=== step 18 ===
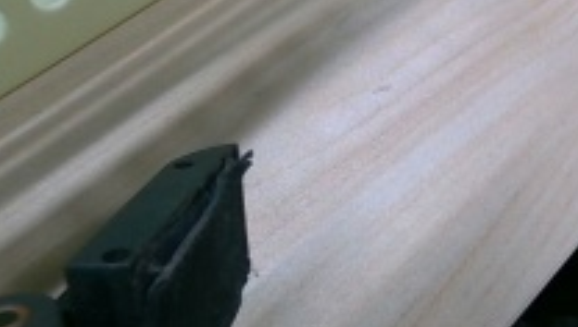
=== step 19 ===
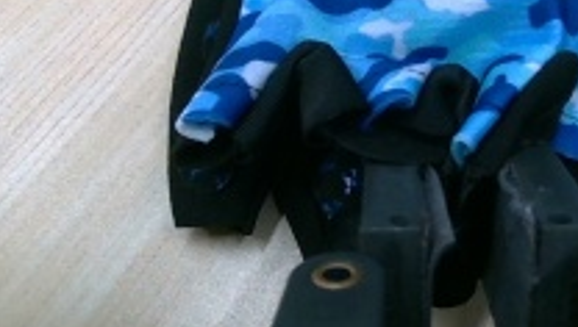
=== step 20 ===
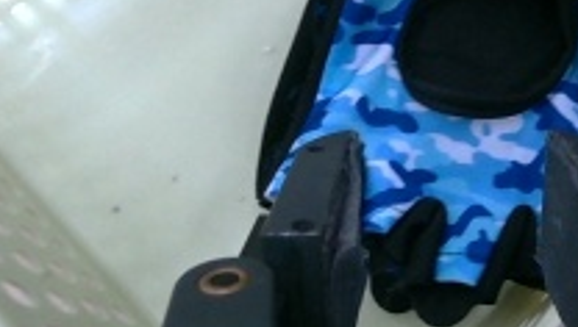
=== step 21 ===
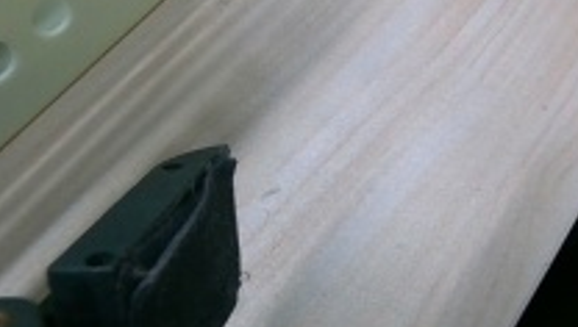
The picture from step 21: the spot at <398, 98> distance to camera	6 inches
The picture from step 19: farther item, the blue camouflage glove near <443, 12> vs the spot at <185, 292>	the spot at <185, 292>
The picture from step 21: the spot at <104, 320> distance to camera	3 inches
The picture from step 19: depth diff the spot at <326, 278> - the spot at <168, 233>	-2 inches
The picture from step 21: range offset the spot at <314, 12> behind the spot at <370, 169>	1 inch
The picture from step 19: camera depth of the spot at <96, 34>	6 inches
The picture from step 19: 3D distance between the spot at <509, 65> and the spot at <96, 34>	4 inches
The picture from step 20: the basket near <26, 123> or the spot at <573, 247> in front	the spot at <573, 247>
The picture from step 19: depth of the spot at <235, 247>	5 inches
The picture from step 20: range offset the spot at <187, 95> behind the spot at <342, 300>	6 inches
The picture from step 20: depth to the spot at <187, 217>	9 inches
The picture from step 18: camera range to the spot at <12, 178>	5 inches
